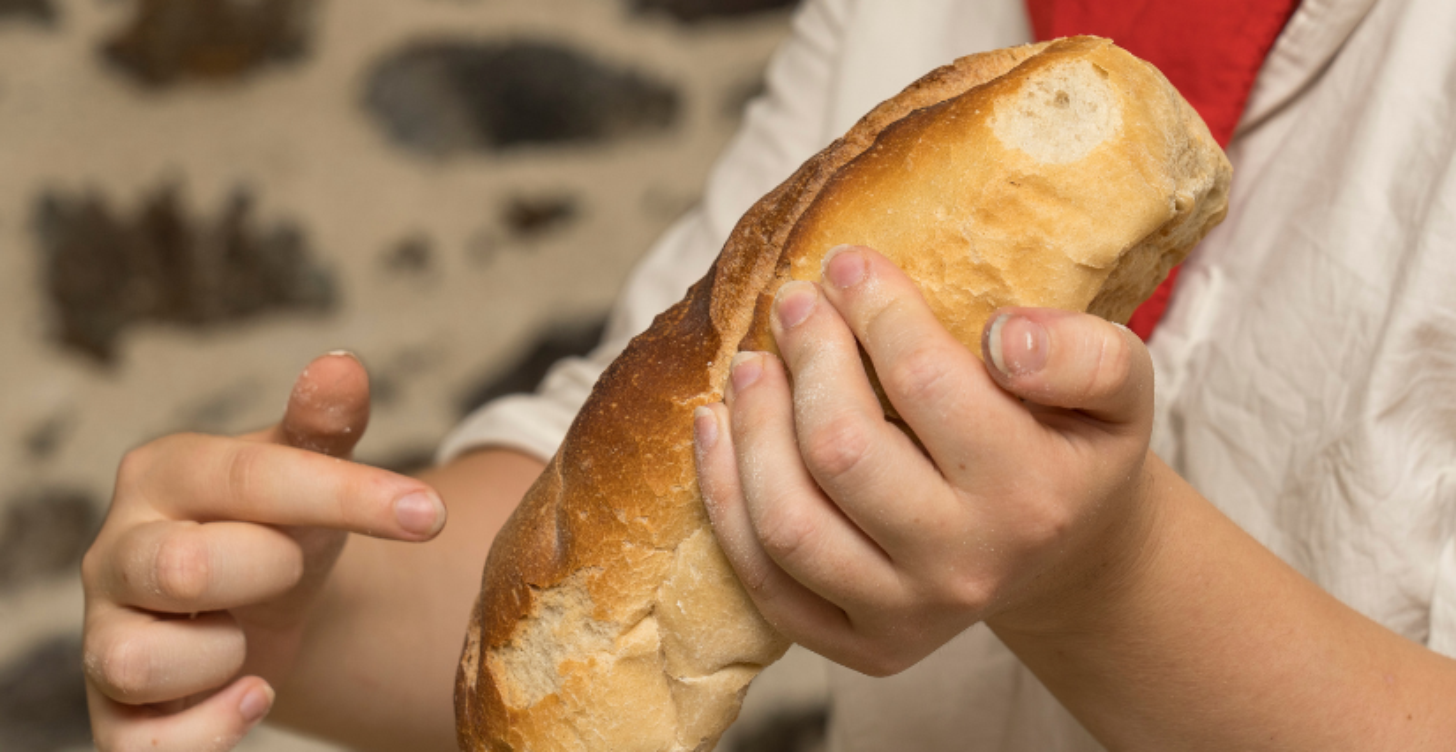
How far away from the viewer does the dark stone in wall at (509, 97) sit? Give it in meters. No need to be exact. Roughly 0.91 m from the viewpoint.
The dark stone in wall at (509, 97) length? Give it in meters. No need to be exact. Approximately 0.19 m.
